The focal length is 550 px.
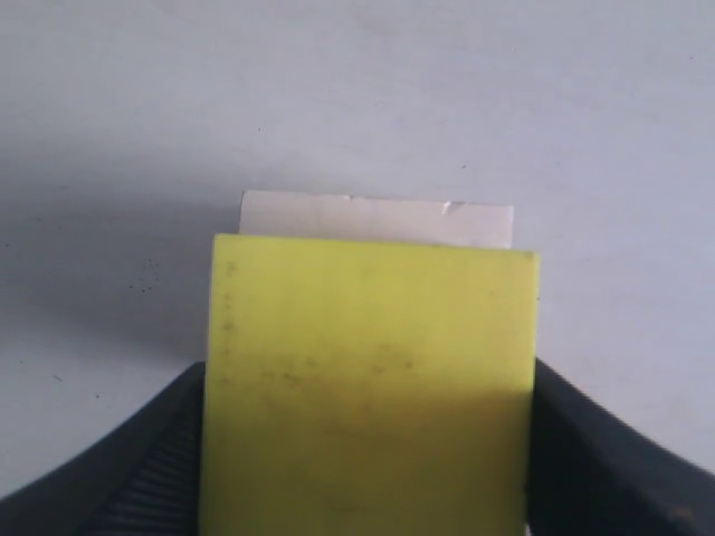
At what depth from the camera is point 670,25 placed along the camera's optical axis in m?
0.234

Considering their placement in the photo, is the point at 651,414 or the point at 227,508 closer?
the point at 227,508

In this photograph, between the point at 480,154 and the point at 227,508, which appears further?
the point at 480,154

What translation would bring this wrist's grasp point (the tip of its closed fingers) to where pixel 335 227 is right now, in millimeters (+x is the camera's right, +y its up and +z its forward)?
(-7, 39, 38)

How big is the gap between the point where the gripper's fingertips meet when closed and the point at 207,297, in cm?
14.2

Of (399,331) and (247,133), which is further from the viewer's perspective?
(247,133)

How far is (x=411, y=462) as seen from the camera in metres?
0.103

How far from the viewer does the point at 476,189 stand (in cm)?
23.8

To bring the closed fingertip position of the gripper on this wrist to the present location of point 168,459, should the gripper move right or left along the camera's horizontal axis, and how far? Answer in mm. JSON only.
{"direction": "left", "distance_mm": 35}

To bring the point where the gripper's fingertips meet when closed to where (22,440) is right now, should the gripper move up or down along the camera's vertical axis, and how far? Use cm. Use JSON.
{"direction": "down", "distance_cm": 5.4}

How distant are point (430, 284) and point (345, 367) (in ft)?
0.074

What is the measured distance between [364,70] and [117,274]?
14.1 centimetres

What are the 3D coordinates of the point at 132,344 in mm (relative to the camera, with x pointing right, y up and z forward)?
(-100, -44, 247)

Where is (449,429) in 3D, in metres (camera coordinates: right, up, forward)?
(0.017, -0.034, 0.103)

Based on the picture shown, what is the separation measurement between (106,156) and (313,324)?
182 mm

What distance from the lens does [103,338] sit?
0.813 feet

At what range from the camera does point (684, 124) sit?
234 millimetres

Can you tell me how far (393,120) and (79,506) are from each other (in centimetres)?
19.4

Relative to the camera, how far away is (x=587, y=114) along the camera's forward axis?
0.236 metres

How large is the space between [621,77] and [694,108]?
0.108 ft

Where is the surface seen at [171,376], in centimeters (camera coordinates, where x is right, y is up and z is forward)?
(-3.6, -2.6, 10.9)

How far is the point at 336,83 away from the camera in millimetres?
240

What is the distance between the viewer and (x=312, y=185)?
0.242 m

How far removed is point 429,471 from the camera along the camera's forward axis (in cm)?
10.3

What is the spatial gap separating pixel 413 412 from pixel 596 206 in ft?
0.553
